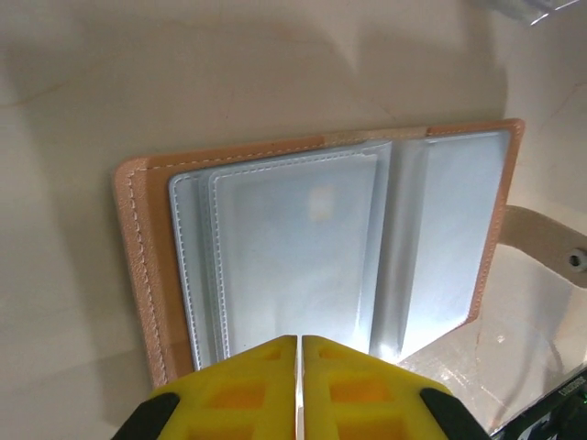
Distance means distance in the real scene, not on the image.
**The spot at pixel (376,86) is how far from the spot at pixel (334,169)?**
3.3 centimeters

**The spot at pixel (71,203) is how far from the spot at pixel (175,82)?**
3.7 centimeters

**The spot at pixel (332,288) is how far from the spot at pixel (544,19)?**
13.8 centimeters

